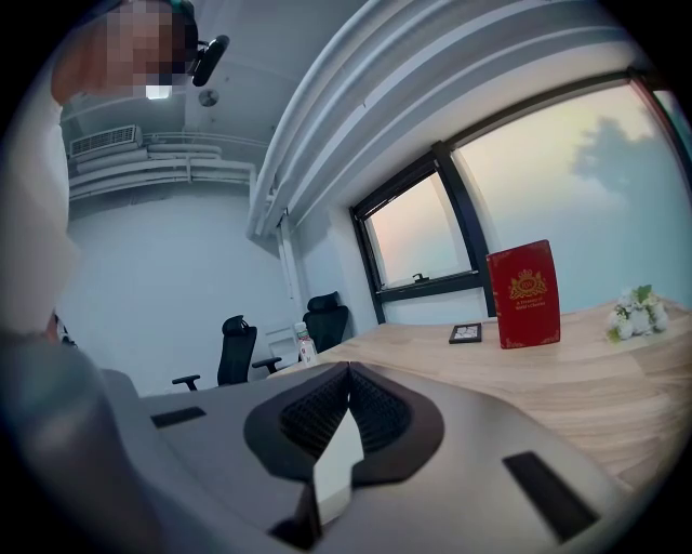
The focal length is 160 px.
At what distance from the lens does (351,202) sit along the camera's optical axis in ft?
4.56

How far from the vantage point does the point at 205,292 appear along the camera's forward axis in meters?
1.43

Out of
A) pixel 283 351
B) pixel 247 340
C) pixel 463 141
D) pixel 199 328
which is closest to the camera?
pixel 463 141

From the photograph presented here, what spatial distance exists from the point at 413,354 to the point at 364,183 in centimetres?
116.4

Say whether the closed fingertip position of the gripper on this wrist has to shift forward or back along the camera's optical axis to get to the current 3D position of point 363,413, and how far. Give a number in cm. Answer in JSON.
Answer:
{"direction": "back", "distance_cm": 2.3}

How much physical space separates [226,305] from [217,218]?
1.07 meters

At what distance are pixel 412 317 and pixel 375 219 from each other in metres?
0.87

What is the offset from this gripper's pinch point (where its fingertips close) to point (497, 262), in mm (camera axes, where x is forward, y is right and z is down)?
(230, 399, -89)

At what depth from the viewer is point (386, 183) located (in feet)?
3.79

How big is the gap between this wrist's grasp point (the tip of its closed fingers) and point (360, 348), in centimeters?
65.5

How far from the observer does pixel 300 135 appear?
0.89 metres

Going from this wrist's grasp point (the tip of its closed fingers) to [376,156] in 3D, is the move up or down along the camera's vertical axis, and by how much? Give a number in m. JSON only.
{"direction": "up", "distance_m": 0.808}

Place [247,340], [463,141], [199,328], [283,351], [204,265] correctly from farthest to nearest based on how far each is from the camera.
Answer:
[283,351] → [204,265] → [199,328] → [247,340] → [463,141]

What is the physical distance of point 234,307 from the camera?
1590 mm

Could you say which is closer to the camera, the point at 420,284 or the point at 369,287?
the point at 420,284

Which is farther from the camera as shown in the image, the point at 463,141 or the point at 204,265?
the point at 204,265

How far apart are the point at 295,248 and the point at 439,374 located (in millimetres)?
1789

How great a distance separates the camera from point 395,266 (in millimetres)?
1296

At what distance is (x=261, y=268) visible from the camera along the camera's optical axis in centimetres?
186.8

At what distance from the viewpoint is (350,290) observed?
129.2 centimetres

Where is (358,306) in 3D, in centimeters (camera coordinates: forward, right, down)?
(130.4, 8.8, 24.8)

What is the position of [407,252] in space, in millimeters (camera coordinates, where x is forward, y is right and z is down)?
(1192, 452, -179)

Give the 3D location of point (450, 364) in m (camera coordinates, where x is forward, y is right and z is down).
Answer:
(0.376, 0.284, 0.243)

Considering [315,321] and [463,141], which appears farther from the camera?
[315,321]

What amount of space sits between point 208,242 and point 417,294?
2.21m

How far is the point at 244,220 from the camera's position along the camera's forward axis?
1840mm

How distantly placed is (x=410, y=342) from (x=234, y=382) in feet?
4.52
